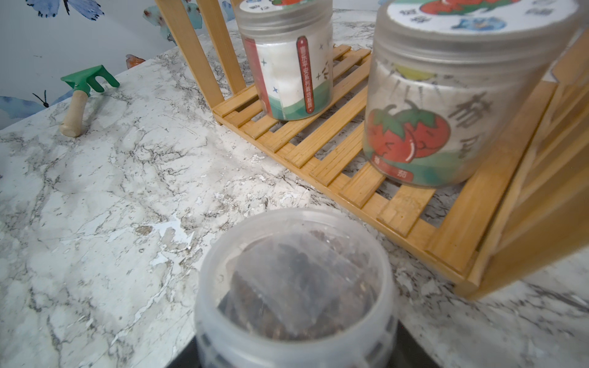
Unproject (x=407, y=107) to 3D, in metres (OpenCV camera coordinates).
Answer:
(0.060, -0.038, 0.111)

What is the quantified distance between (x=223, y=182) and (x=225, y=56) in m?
0.14

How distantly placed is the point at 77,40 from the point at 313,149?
61.4 centimetres

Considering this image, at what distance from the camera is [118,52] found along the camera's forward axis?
1.633 feet

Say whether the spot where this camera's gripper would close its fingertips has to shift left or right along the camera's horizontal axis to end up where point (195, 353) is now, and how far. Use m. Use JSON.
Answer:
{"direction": "left", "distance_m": 0.030}

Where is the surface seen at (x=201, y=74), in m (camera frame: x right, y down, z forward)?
(-0.106, -0.112, 0.230)

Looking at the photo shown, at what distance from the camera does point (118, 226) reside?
19.5 cm

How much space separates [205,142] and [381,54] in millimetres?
212

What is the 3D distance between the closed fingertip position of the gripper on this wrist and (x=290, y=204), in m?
0.09

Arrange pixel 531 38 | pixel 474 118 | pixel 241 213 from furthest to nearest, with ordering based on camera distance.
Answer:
pixel 241 213 > pixel 474 118 > pixel 531 38

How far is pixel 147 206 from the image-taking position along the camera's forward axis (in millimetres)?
205

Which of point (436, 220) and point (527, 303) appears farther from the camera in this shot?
point (436, 220)

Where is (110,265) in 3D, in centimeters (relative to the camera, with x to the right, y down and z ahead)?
(-15.5, 6.4, 17.2)

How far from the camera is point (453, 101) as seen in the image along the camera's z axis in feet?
0.32

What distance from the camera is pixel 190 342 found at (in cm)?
6.5

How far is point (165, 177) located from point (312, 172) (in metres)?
0.17

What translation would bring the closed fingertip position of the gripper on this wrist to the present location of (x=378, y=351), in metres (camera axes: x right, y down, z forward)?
(0.025, -0.001, -0.031)

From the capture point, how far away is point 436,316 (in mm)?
118

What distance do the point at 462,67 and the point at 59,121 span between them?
55.1 cm

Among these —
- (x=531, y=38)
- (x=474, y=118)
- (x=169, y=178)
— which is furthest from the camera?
(x=169, y=178)

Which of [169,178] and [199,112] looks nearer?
[169,178]

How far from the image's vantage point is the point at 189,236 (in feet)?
0.58

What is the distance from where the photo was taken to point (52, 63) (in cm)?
43.4

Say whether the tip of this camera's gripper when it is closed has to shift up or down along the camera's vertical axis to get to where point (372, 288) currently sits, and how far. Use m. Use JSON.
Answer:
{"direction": "up", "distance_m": 0.016}

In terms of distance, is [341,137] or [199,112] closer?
[341,137]

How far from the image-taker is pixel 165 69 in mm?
428

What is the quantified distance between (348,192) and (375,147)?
0.04 metres
